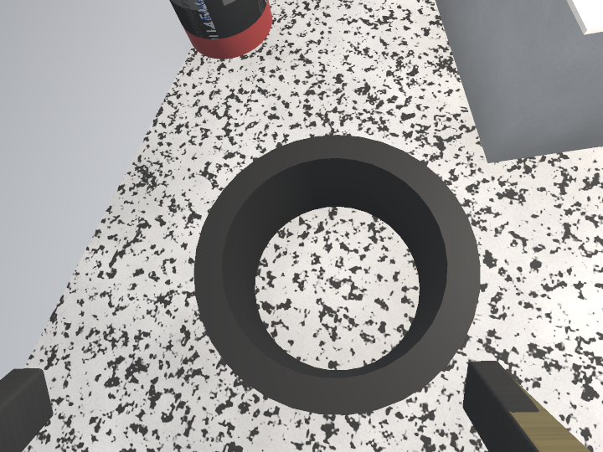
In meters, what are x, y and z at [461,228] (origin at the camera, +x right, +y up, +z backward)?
(0.053, -0.001, -0.119)

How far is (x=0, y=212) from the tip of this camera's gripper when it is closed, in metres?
0.203

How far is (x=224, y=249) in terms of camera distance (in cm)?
12.7

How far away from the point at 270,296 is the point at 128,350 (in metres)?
0.071

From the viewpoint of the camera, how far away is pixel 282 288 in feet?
0.551

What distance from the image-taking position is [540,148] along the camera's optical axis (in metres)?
0.167

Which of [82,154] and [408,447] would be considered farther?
[82,154]

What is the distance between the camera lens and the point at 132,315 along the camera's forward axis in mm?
172

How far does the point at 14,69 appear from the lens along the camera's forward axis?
0.240 m

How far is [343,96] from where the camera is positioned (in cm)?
20.0

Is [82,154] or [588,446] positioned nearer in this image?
[588,446]

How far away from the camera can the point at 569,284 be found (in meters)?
0.154

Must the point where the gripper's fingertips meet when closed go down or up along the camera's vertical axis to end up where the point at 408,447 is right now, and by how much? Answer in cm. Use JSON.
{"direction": "down", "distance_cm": 4.8}

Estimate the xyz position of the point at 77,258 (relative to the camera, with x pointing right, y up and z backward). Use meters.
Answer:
(-0.118, -0.017, -0.187)

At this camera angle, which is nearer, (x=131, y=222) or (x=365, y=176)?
(x=365, y=176)

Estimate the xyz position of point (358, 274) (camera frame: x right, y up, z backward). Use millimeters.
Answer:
(26, -23, -166)

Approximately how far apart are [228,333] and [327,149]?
75mm

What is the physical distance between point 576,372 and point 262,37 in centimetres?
23.2

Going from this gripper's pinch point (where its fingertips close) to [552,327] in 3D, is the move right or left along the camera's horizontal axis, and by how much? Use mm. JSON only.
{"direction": "right", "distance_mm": 115}

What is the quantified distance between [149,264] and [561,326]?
0.189 m

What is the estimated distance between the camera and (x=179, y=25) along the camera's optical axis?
0.235 metres

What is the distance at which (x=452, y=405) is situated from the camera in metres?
0.144

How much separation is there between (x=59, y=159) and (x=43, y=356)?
0.363 feet

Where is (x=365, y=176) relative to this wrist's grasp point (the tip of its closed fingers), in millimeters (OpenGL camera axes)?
(36, 60, -53)

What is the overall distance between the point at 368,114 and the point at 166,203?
119 millimetres
